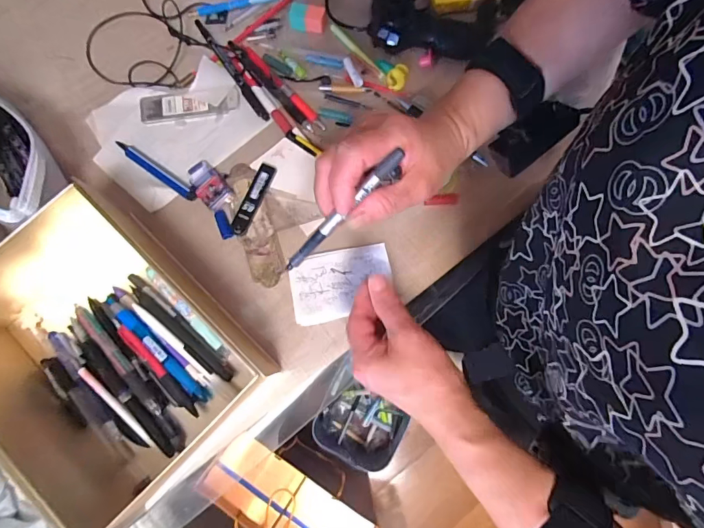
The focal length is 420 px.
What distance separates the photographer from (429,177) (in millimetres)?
296

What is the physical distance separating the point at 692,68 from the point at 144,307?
44.8 centimetres

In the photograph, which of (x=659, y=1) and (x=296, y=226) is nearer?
(x=659, y=1)

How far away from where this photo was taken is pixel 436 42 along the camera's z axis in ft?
1.616

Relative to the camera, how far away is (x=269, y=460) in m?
0.799

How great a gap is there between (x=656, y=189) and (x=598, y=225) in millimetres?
29

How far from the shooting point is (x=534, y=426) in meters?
0.390

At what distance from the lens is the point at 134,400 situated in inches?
15.76

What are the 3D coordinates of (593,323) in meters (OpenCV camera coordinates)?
(0.115, 0.028, 0.198)

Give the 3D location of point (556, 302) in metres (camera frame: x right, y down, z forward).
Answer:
(0.114, 0.022, 0.233)

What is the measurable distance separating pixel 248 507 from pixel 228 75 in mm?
726

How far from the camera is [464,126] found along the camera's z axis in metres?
0.313

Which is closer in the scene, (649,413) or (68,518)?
(649,413)

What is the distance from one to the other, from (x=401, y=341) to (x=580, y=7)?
0.918ft

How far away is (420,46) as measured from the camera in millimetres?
497

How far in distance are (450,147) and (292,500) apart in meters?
0.738

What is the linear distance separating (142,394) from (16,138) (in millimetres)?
293

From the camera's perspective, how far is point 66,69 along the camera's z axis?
0.494 meters

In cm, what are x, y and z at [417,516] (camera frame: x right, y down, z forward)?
(17.1, 65.9, 108.8)

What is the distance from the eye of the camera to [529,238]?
28.8 centimetres

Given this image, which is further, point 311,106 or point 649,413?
point 311,106

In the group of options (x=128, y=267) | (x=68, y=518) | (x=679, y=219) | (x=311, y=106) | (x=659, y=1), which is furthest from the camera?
(x=311, y=106)

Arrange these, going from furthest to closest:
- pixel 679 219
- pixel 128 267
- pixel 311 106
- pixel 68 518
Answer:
pixel 311 106
pixel 128 267
pixel 68 518
pixel 679 219
